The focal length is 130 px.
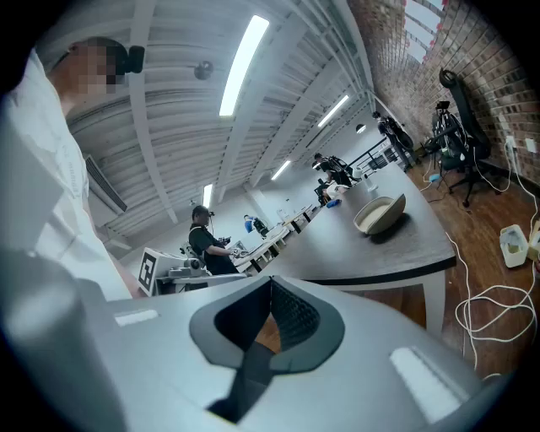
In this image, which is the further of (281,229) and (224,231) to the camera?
(224,231)

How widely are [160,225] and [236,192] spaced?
2.992 m

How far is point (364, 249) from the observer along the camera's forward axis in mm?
307

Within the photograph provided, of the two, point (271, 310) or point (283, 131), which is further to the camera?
point (283, 131)

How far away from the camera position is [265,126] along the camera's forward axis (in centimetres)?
294.9

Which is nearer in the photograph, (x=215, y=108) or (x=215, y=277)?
(x=215, y=277)

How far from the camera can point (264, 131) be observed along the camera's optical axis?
10.126ft

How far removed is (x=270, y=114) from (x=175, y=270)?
3486 millimetres

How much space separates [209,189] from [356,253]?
308.5cm

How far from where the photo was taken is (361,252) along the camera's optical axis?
0.993ft

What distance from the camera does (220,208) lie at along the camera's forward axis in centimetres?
455.4

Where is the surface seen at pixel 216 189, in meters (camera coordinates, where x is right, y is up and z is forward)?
(-1.899, 0.846, 4.128)

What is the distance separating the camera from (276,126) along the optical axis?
3.153 m

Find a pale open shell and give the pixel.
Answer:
(380, 213)

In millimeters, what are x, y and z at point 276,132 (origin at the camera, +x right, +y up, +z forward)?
(132, 2406, 3405)

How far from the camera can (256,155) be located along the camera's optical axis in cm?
400.7

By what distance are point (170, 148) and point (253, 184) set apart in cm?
357.6

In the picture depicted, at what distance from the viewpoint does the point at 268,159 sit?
13.675 feet
